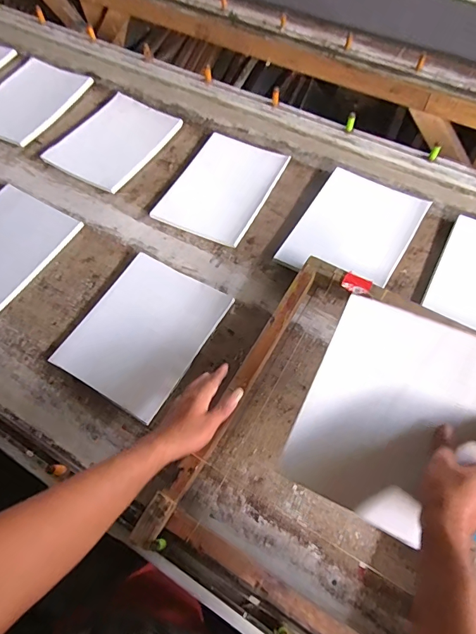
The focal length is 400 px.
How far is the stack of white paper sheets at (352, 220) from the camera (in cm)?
82.9
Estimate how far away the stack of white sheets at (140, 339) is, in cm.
75.8
